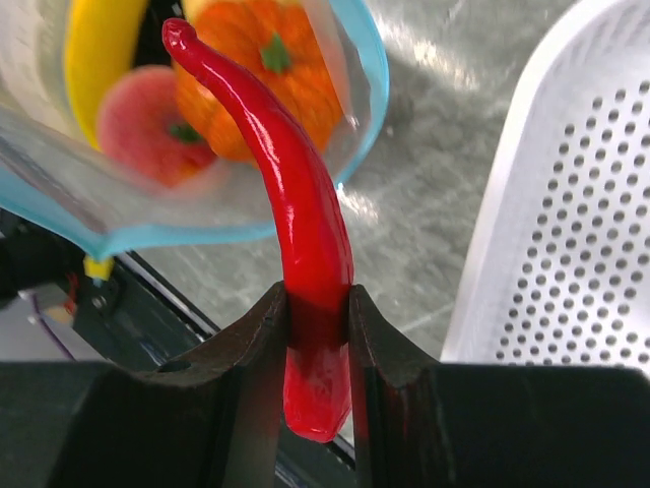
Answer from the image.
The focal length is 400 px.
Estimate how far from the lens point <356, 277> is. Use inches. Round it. 13
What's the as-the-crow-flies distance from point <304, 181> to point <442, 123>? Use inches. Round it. 8
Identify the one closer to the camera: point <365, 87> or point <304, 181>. point <304, 181>
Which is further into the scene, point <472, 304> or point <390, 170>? point <390, 170>
